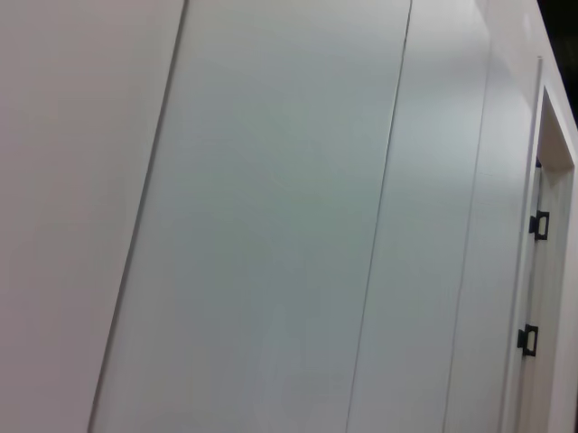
Q1. what depth is the spot at pixel x=39, y=280 at
Use centimeters.
A1. The depth is 33.9 cm.

Q2. Which is farther from the spot the photo was taken from, the spot at pixel x=554, y=25 or the spot at pixel x=40, y=246?
A2. The more distant is the spot at pixel x=554, y=25.

Q3. Is the spot at pixel x=277, y=68 nearer to the point the photo was taken from than the spot at pixel x=515, y=49? Write 1 for yes and 0 for no.
A3. 1

Q4. I'm trying to tell which is farther from the camera, the spot at pixel x=223, y=263 or the spot at pixel x=275, y=337.
A4. It's the spot at pixel x=275, y=337.

Q5. Estimate how far the spot at pixel x=40, y=246 lies from the spot at pixel x=277, y=68 in the physical scene. Use centimeters.
A5. Roughly 29.3 cm in a straight line.

Q6. How far from the spot at pixel x=515, y=49 is the spot at pixel x=554, y=25 (centimeters)?
A6. I'd say 238.1 cm.

